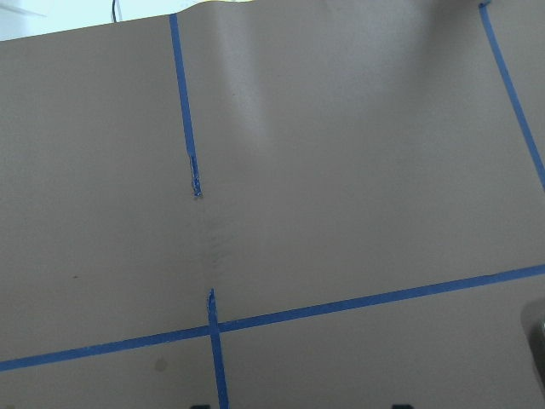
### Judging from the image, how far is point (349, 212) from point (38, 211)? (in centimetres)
35.9 centimeters

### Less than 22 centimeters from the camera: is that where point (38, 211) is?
no

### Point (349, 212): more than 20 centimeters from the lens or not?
yes

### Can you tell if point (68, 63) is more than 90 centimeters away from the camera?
no

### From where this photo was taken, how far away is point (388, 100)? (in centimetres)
48.7 centimeters

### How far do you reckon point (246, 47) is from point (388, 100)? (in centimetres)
19.2 centimeters

